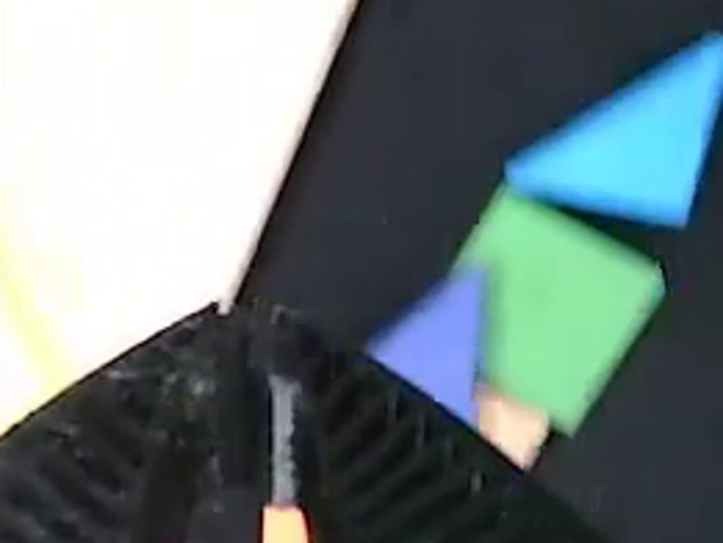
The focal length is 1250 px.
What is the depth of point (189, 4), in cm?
23.8
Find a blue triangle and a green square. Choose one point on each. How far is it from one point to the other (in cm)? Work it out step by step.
Blue triangle: pixel (627, 159), depth ≈ 24.1 cm
Green square: pixel (572, 292), depth ≈ 24.7 cm
Gap in the image plane ≈ 2.8 cm
Depth gap = 24.7 − 24.1 = 0.6 cm
Distance = √(gap in the image plane² + depth gap²) = √(2.8² + 0.6²) = 2.9 cm
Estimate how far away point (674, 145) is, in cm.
24.0
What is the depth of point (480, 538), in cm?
9.8
